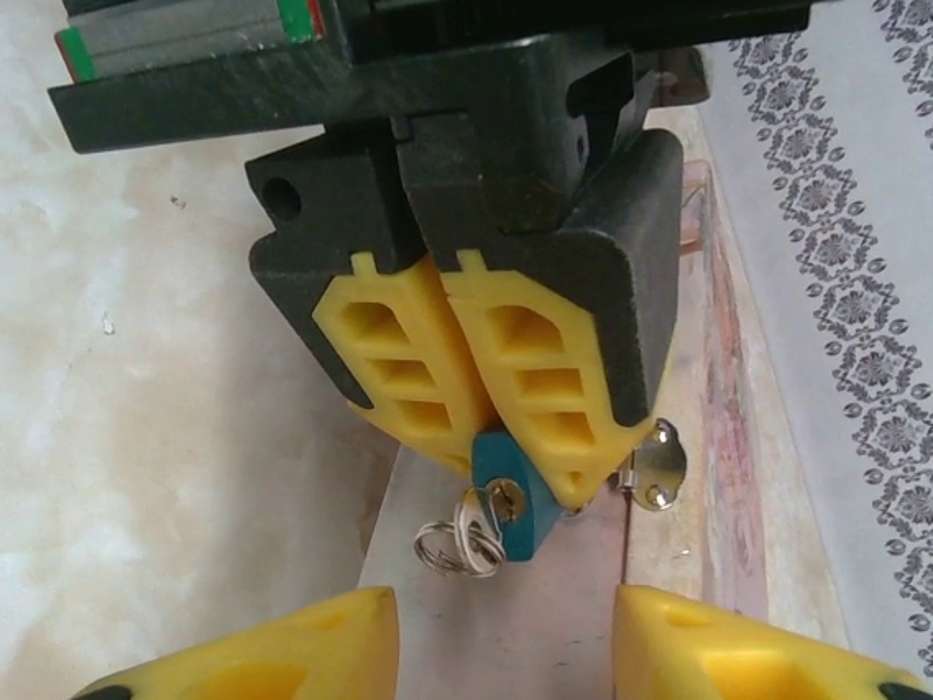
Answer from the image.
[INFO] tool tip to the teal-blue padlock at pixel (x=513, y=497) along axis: 2.7 cm
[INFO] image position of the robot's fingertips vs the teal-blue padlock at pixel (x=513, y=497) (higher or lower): lower
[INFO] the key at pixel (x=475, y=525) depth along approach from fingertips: 2.7 cm
